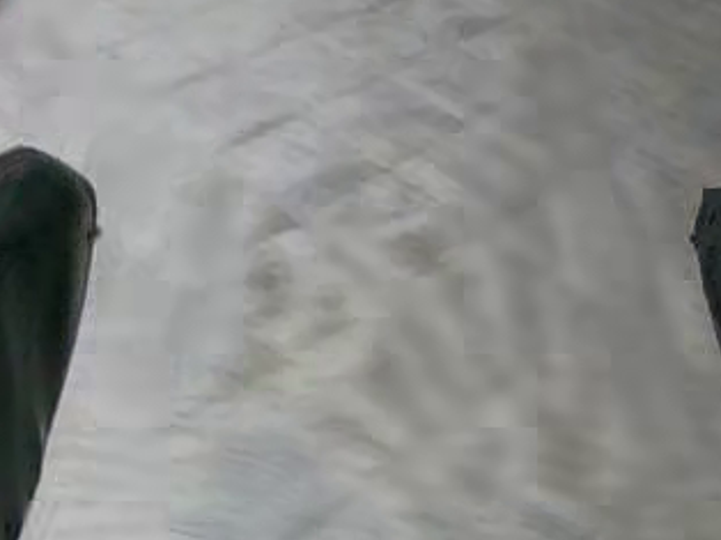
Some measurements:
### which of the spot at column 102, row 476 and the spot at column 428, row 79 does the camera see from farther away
the spot at column 428, row 79

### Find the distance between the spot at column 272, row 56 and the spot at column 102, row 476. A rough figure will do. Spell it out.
forty-two centimetres

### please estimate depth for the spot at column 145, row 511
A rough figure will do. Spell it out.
forty-nine centimetres

